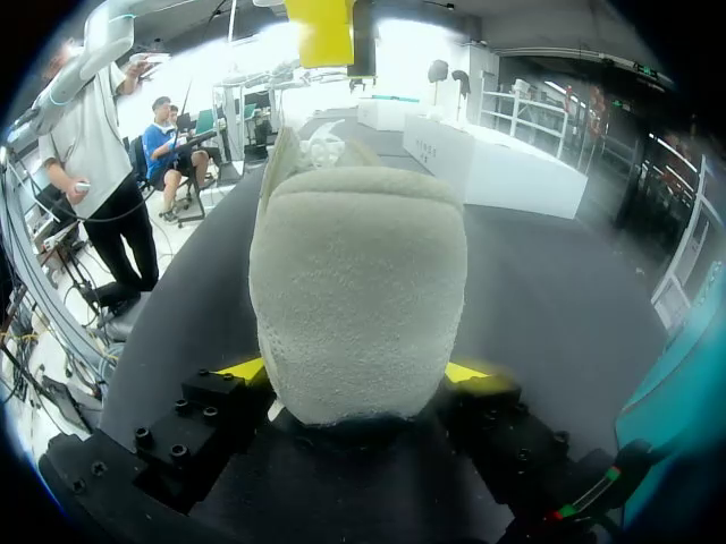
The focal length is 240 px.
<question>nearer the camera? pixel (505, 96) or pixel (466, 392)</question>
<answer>pixel (466, 392)</answer>
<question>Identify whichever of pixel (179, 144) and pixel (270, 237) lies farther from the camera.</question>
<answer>pixel (179, 144)</answer>
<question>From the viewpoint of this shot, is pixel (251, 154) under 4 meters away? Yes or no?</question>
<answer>Yes.</answer>
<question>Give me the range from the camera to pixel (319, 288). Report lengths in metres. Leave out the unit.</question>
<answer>0.062</answer>
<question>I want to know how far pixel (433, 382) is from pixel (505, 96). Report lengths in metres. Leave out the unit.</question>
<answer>4.865</answer>
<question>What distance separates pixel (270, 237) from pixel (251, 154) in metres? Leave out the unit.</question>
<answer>2.429</answer>
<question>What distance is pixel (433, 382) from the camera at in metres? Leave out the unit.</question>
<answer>0.075</answer>
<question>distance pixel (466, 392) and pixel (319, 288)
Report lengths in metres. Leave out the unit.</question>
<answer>0.062</answer>
